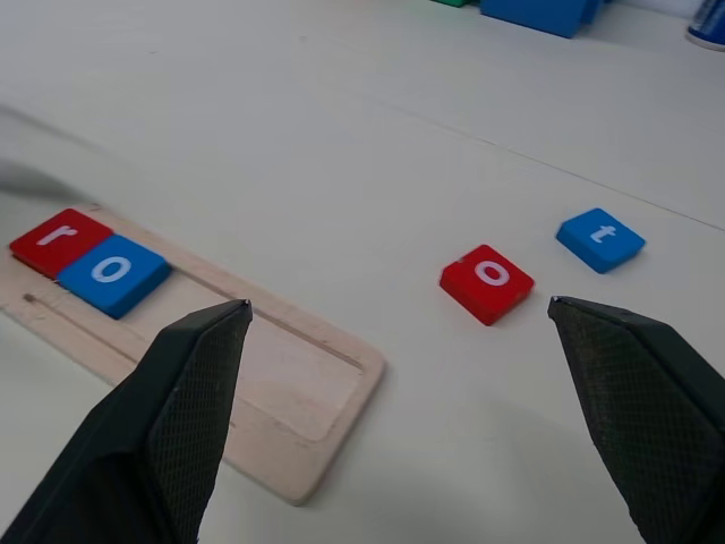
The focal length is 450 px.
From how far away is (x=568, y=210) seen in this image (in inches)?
10.03

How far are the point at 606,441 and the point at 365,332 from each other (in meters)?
0.113

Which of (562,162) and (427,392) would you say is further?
(562,162)

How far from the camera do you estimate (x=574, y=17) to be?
0.423m

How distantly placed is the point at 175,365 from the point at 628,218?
267 mm

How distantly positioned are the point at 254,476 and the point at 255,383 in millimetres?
32

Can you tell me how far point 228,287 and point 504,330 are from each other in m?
0.120

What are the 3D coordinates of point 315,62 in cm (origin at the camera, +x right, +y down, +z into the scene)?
(-3.3, -16.8, 35.6)

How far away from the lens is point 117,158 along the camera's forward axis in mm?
249

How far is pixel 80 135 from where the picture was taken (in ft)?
0.853

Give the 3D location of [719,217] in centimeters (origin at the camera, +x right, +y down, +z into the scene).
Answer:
(21.8, -3.3, 26.4)

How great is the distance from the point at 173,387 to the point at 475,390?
13.1 centimetres

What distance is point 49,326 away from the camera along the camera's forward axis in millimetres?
166

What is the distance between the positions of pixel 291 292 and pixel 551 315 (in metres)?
0.118

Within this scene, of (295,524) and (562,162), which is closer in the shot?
(295,524)

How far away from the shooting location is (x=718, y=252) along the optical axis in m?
0.242

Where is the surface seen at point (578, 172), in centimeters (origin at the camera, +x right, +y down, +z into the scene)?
(14.1, -6.3, 28.2)

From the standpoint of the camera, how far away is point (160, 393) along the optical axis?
63 mm

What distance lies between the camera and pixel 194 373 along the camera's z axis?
7.1 centimetres

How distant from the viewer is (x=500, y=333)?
19.2 cm

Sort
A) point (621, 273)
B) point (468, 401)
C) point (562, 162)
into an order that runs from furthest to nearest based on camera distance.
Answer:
1. point (562, 162)
2. point (621, 273)
3. point (468, 401)

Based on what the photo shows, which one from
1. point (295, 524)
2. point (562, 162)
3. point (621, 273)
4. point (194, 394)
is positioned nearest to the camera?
point (194, 394)

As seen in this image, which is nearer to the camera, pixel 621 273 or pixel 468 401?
pixel 468 401
